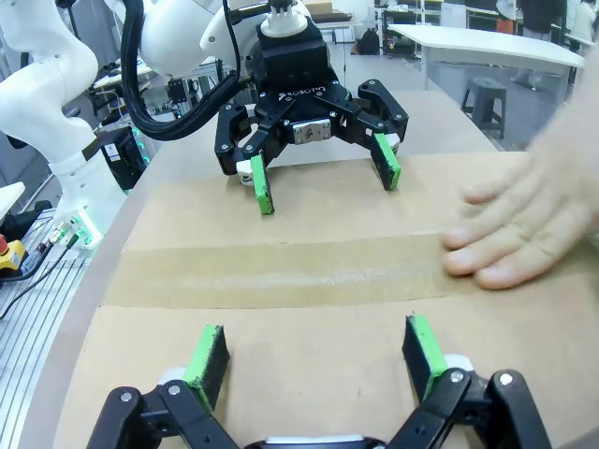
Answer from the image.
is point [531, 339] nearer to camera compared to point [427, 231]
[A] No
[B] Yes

B

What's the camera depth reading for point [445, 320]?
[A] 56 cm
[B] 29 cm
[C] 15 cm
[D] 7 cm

C

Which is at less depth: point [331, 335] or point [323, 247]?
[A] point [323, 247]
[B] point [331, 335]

B

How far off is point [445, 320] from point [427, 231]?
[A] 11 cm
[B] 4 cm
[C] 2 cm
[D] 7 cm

D

